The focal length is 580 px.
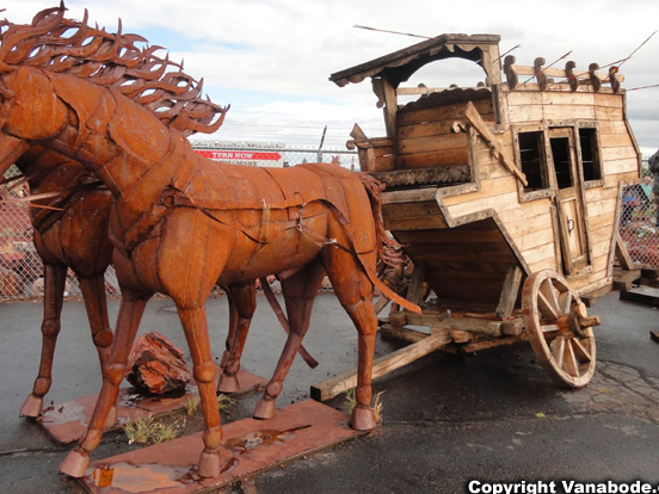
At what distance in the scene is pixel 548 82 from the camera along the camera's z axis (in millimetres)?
5508

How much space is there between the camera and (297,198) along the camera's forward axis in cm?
371

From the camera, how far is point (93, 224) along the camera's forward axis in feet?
12.4

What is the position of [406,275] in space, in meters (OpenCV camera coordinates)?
(0.89, 0.32, 6.84)

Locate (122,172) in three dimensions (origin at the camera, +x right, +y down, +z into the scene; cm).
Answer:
(-110, -39, 301)

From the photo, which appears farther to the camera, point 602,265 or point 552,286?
point 602,265

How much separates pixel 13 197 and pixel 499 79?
3.85 metres

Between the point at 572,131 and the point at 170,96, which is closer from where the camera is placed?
the point at 170,96

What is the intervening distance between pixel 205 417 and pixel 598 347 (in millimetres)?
4890

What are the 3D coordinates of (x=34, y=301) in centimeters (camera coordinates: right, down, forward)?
(-412, 76, 793)

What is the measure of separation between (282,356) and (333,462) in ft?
3.11

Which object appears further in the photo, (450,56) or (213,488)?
(450,56)

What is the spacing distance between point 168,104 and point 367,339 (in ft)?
6.82

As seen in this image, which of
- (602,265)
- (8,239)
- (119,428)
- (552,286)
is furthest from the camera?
(8,239)

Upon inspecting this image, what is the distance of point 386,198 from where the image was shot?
4559 mm

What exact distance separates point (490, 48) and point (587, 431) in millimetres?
3040

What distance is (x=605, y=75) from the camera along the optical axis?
20.4ft

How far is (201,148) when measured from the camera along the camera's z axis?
1075 cm

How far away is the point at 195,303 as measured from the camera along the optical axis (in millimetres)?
3232

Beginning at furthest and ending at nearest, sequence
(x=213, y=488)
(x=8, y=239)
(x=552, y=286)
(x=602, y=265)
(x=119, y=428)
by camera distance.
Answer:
(x=8, y=239), (x=602, y=265), (x=552, y=286), (x=119, y=428), (x=213, y=488)

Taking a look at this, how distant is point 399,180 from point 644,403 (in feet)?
8.93

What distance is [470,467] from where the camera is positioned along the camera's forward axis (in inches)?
147

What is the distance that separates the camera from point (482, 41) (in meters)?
4.75
